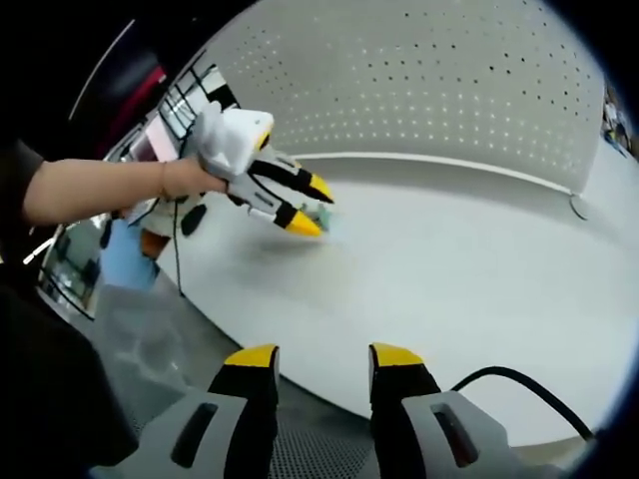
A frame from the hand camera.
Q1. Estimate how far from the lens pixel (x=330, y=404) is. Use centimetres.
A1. 16.6 cm or so.

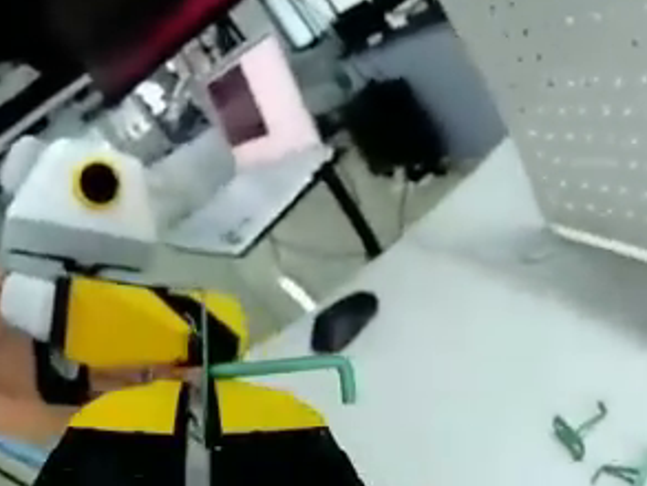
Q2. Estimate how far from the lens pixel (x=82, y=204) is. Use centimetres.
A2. 20.5 cm or so.

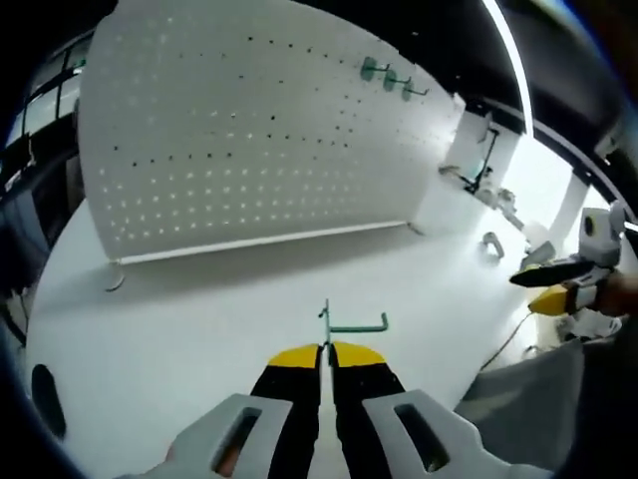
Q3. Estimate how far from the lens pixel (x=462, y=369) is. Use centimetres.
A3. 22.3 cm or so.

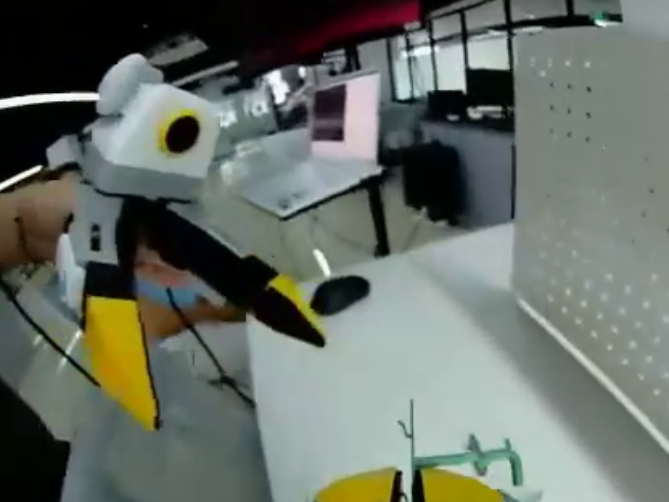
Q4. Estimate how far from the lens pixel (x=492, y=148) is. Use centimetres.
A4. 214.5 cm or so.

